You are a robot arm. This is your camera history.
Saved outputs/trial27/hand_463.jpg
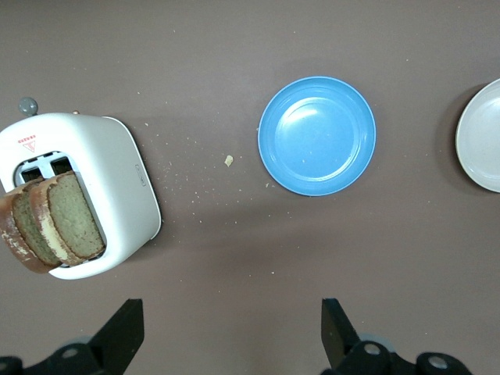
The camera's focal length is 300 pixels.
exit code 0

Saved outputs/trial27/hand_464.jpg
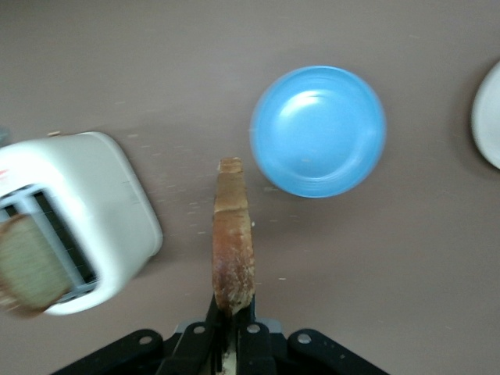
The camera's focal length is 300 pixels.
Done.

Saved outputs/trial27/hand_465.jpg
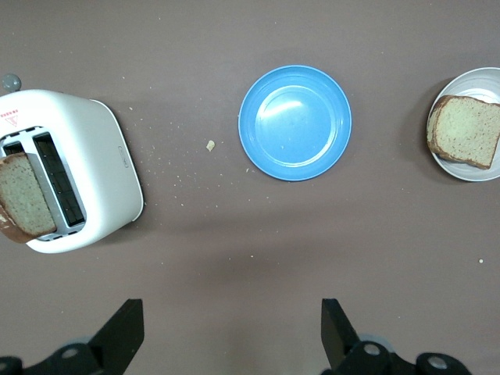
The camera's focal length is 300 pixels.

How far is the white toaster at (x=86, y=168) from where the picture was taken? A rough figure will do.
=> 16 in.
